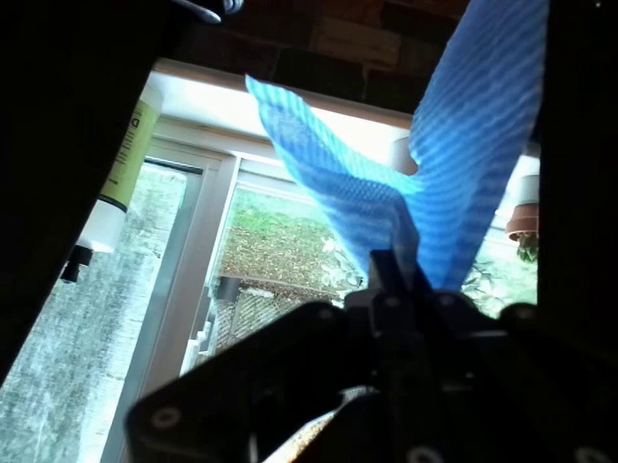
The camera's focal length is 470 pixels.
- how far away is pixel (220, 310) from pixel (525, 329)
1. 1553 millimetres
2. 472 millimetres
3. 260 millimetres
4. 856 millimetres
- 2
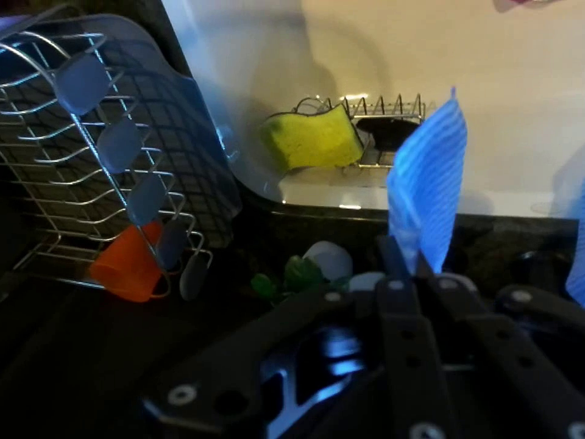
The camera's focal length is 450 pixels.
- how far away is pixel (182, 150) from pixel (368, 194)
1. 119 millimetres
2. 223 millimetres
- 2
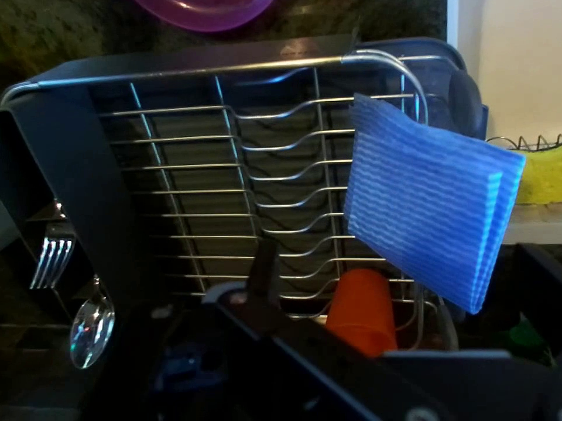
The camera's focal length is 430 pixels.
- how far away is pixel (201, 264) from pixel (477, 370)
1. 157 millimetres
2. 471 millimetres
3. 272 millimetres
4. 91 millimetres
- 2
